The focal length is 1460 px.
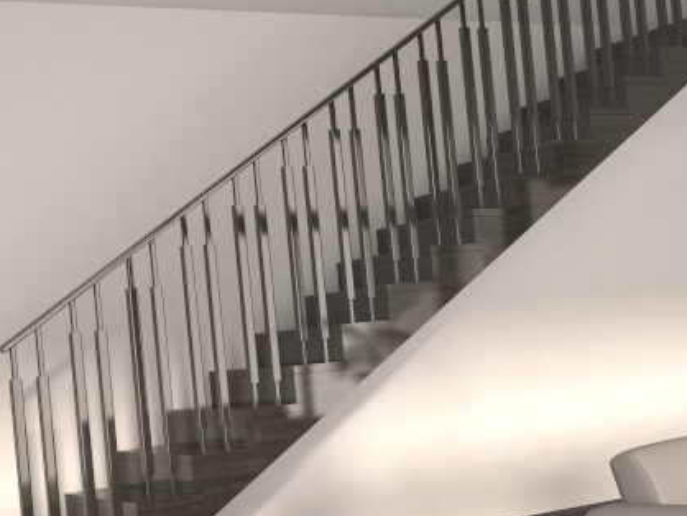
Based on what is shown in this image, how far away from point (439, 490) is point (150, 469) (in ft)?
7.75

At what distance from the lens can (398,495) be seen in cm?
825

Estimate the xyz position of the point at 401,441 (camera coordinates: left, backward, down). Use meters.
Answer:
(-0.33, -8.29, 1.05)

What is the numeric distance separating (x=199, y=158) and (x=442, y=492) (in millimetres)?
2370

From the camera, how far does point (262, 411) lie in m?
6.80

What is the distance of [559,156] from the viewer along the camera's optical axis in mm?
7778

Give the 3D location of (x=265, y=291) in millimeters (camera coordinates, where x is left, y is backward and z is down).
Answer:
(363, -6884, 159)

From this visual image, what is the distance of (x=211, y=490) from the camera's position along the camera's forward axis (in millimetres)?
6656

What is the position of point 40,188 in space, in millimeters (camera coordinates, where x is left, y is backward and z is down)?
(1509, -7439, -347)

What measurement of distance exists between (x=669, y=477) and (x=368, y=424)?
3625 millimetres

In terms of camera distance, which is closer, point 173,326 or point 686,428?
point 173,326

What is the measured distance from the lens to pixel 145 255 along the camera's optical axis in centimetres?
767

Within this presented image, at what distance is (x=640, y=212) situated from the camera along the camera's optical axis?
9285 millimetres

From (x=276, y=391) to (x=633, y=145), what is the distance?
3.54 meters

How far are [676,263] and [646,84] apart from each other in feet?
5.58

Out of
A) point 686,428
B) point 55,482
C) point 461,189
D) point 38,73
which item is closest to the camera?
point 55,482

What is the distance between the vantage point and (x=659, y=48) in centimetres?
817

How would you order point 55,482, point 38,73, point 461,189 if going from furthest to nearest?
point 461,189 → point 38,73 → point 55,482

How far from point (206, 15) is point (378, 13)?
1.98 meters

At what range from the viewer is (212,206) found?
7875mm

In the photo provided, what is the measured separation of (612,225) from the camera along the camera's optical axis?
917 cm

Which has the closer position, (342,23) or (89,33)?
(89,33)

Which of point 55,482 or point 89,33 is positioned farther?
point 89,33
